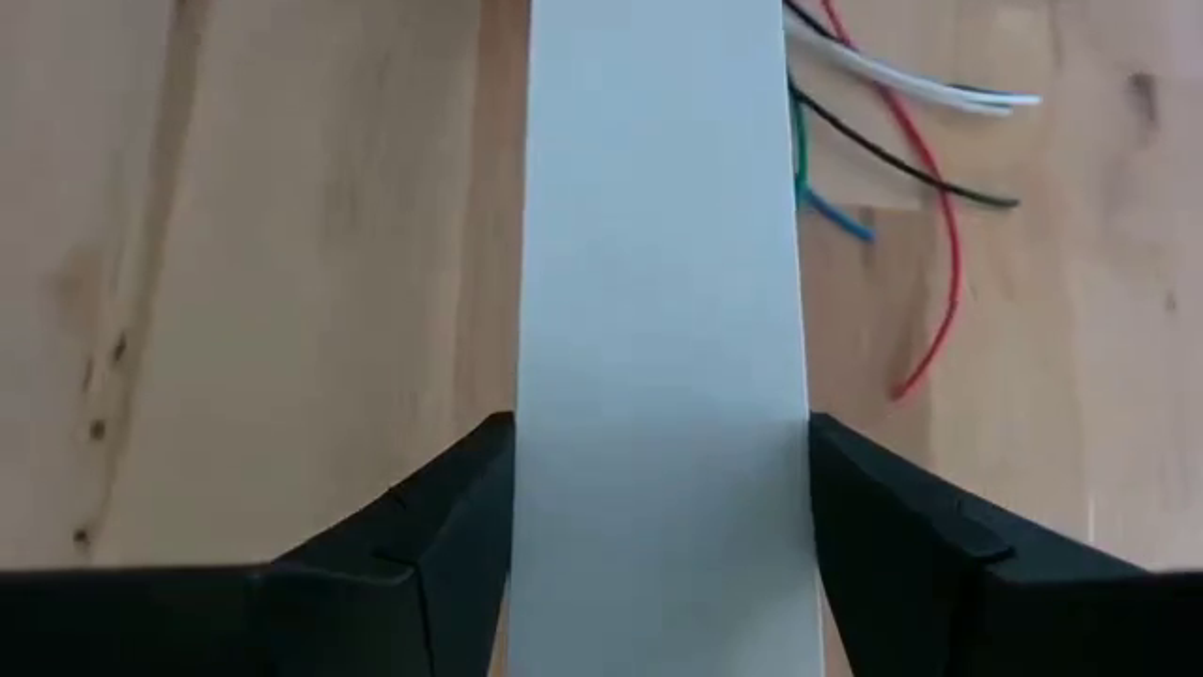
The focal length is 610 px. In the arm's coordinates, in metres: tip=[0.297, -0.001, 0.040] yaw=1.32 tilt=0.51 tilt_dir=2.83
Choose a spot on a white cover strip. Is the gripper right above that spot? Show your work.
White cover strip: at (656, 377)
Going straight down, the gripper lands at: (661, 445)
Offset right in the picture: about -0.002 m
Offset up in the picture: about 0.012 m
Picture right, in the arm's axes = (cos(yaw), sin(yaw)) = (cos(1.32), sin(1.32)) = (0.248, 0.969)
Picture up, in the arm's axes = (-sin(yaw), cos(yaw)) = (-0.969, 0.248)
Move = offset right * picture right + offset up * picture up = -0.002 * (0.248, 0.969) + 0.012 * (-0.969, 0.248) = (-0.012, 0.001) m
Target = tip + move = (0.297, -0.001) + (-0.012, 0.001) = (0.285, 0.000) m
Length of the move = sqrt((-0.012)^2 + 0.001^2) = 0.012 m
Lined up (within 0.02 m)? 0.012 < 0.02, so yes
